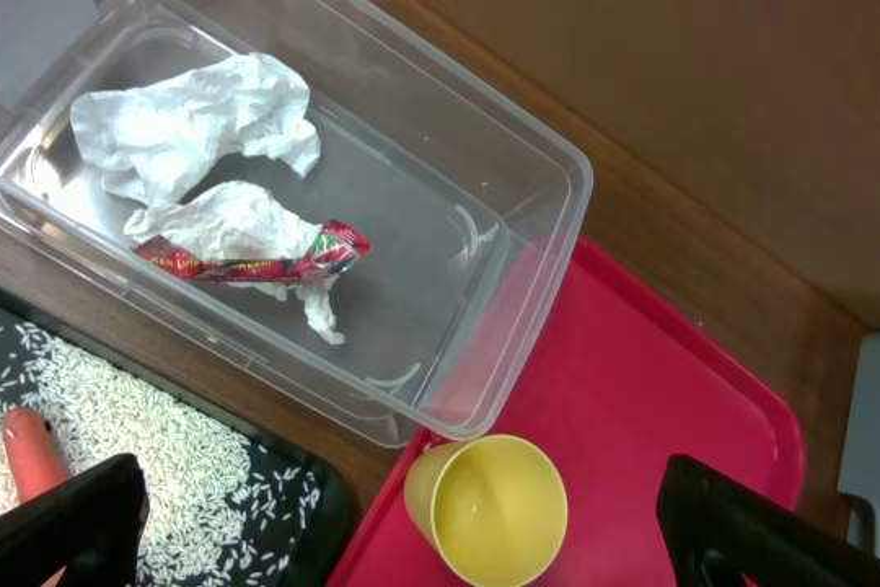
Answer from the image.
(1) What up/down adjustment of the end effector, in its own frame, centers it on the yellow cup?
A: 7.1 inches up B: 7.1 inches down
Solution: B
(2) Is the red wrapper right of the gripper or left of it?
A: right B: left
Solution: B
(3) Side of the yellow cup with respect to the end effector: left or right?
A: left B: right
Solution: B
